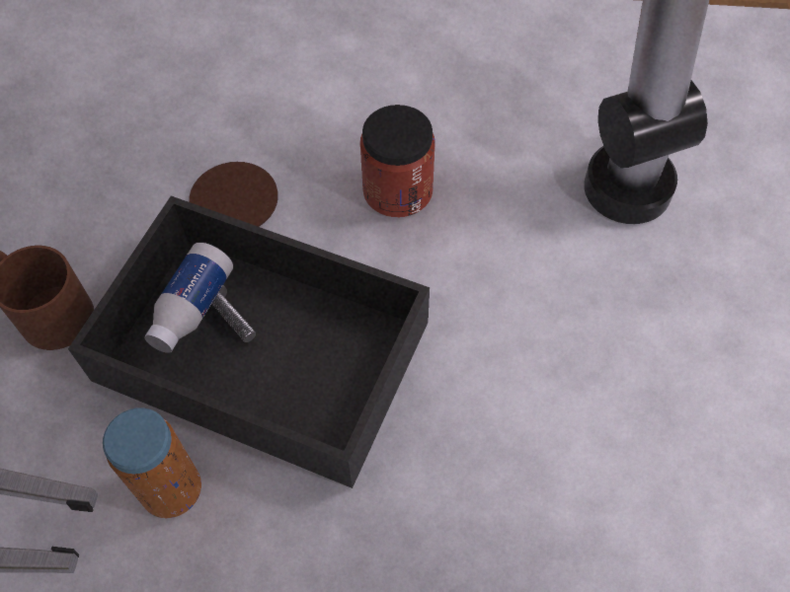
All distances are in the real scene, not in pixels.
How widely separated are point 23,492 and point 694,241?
0.760 meters

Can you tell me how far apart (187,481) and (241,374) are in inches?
5.80

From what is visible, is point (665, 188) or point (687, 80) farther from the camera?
point (665, 188)

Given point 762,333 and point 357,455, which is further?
point 762,333

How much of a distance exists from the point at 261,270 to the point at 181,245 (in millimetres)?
96

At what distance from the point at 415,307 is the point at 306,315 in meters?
0.141

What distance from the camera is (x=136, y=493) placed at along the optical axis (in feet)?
2.646

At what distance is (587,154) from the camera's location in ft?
3.578

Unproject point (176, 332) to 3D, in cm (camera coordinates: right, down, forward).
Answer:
(-21.7, 3.6, 89.6)

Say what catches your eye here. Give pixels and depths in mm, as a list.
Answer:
- bolt [232, 316]: 953 mm
- coaster [237, 191]: 1061 mm

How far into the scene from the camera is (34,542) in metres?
0.860

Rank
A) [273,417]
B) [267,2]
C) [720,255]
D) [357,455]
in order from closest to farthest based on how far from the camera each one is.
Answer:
[357,455] < [273,417] < [720,255] < [267,2]

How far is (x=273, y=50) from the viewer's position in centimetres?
118.1

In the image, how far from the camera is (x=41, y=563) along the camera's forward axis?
0.537 meters

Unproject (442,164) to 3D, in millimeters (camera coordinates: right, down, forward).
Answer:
(58, -158, 1085)

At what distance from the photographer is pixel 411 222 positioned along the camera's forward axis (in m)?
1.043

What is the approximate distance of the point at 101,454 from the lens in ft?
2.966

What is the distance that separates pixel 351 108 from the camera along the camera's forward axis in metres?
1.130
